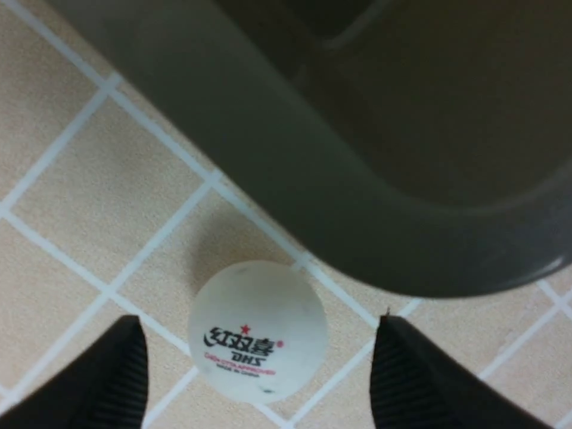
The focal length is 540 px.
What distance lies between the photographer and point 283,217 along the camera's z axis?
73 mm

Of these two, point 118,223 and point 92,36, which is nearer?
point 92,36

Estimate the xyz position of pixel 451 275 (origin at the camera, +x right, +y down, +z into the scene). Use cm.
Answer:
(2.4, 0.9, 7.9)

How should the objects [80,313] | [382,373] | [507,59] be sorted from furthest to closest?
[80,313] → [382,373] → [507,59]

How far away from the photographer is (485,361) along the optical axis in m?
0.192

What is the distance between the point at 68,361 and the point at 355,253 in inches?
5.03

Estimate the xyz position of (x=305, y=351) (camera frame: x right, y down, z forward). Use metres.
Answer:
(0.005, 0.035, 0.140)

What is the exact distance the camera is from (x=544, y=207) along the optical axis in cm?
7.8

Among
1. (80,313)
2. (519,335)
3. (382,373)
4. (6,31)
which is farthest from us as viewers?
(519,335)

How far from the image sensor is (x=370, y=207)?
7.4 cm

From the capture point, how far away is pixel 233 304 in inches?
5.38

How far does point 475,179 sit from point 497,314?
0.396ft

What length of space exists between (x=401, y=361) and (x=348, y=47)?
0.085 meters

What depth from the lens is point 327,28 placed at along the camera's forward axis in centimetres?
15.4

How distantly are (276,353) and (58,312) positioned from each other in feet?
0.243

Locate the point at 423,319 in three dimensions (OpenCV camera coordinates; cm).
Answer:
(4.6, 3.5, 18.3)

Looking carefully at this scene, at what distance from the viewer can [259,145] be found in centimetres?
7.0

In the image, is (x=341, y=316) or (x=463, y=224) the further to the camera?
(x=341, y=316)

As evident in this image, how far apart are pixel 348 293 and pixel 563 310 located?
7.6 centimetres

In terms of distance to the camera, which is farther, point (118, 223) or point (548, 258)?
point (118, 223)

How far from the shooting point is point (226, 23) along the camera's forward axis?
6.6cm

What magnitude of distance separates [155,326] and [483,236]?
0.119m

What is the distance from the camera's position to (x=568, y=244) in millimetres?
80
